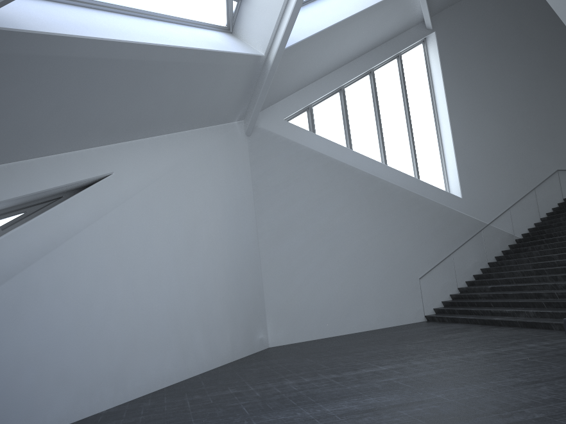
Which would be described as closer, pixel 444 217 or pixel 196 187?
pixel 196 187

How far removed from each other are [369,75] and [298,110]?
11.3ft

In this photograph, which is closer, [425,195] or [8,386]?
[8,386]

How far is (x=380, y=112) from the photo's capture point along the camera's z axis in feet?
60.3

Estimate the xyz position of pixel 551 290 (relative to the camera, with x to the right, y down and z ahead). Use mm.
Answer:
(6388, 1876, 13503)

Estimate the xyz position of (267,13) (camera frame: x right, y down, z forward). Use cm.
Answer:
(-34, -453, 1291)

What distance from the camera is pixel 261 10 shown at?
1295cm

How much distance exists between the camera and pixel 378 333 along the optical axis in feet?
49.3

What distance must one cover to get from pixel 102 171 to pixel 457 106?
1371cm

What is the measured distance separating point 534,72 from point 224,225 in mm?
15051

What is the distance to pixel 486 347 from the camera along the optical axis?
33.2ft

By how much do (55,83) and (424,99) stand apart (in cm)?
1454

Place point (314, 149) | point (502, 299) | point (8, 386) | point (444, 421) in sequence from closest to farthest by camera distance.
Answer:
point (444, 421), point (8, 386), point (502, 299), point (314, 149)

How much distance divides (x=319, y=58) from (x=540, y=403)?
11.9 meters

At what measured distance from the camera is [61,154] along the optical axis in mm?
8613

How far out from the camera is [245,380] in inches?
379

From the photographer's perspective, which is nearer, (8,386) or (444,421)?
(444,421)

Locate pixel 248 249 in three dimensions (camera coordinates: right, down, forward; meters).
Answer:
(-0.87, 0.92, 14.20)

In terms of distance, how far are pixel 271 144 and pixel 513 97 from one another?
10.5m

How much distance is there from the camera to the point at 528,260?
1666 cm

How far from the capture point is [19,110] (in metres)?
7.18

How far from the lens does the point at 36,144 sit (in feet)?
26.1

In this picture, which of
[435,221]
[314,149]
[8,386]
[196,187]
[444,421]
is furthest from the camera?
[435,221]
